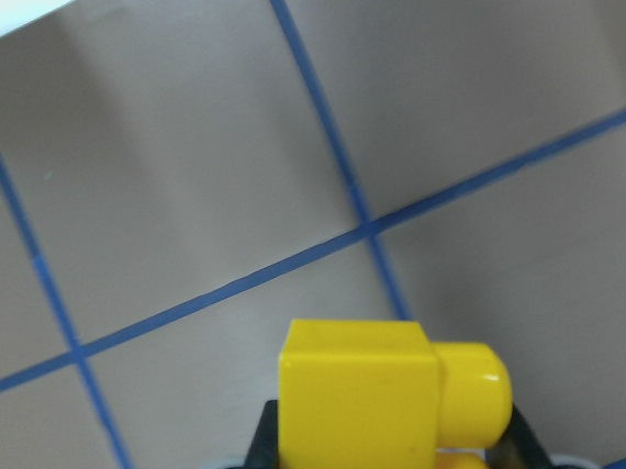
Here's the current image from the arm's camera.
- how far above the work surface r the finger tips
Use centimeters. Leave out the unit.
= 22.1
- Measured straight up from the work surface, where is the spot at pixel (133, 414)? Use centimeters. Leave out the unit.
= 0.0
